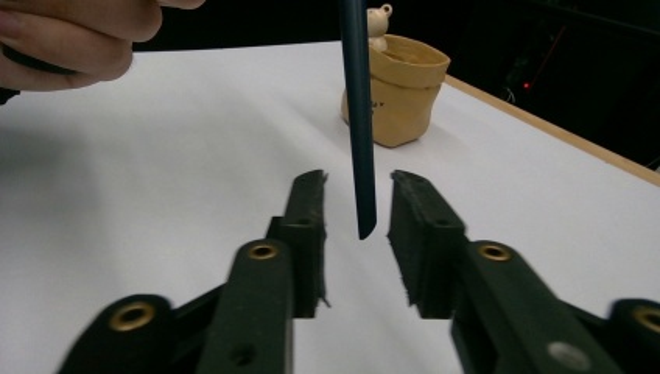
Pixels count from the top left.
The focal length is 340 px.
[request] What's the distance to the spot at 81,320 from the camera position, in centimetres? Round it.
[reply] 15 cm
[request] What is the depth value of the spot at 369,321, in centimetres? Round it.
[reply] 17 cm
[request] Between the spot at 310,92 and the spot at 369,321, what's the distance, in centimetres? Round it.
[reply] 27 cm
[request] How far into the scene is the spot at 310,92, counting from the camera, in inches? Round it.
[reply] 15 in
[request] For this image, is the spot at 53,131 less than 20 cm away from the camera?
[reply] no
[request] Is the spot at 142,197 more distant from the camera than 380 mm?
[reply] no
